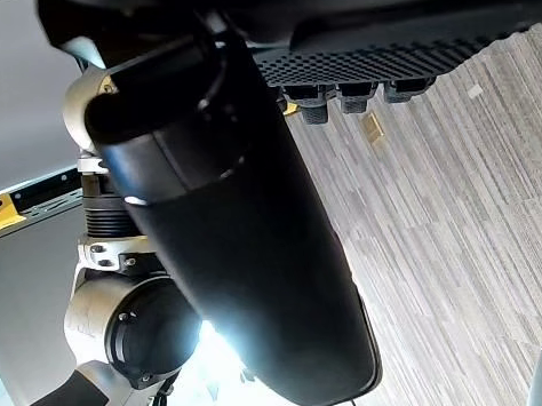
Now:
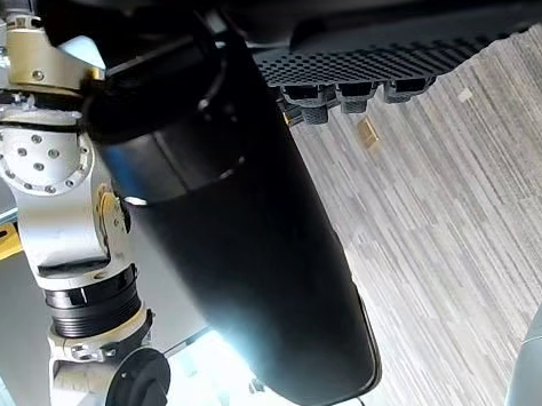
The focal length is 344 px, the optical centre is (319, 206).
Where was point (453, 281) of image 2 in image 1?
[450, 281]
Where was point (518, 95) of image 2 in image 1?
[529, 93]
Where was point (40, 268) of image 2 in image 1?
moved
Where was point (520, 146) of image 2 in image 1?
[528, 146]
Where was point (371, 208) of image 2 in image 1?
[371, 204]
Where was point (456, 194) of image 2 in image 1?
[459, 193]
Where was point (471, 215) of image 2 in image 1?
[473, 214]
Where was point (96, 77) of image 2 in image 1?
hidden
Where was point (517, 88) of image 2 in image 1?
[529, 85]
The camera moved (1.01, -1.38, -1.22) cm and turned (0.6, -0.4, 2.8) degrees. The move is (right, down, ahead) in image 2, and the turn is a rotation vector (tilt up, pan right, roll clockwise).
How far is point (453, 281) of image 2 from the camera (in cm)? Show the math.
Match in image 1: (450, 281)
Lens distortion: small
With the camera's turn undone = (450, 281) rotated by (-0.6, 0.4, -2.8) degrees = (457, 278)
Disparity in x = 457 − 453 = 4 px, too small to triangulate
Estimated depth ≈ 130.5 cm
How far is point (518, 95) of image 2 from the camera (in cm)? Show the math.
Match in image 1: (529, 93)
Lens distortion: small
With the camera's turn undone = (529, 93) rotated by (-0.6, 0.4, -2.8) degrees = (526, 86)
Disparity in y = 86 − 95 = -9 px, too small to triangulate
Estimated depth ≈ 73.3 cm
